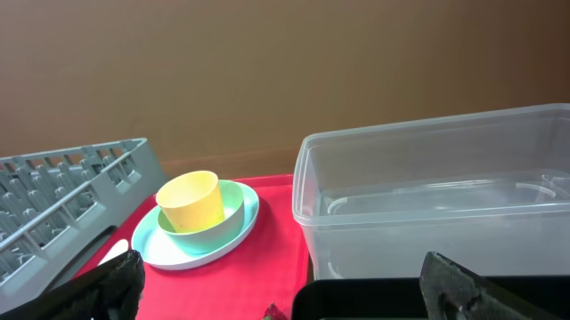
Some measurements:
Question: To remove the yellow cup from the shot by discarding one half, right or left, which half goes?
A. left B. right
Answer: A

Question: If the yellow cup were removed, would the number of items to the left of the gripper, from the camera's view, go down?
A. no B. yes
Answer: B

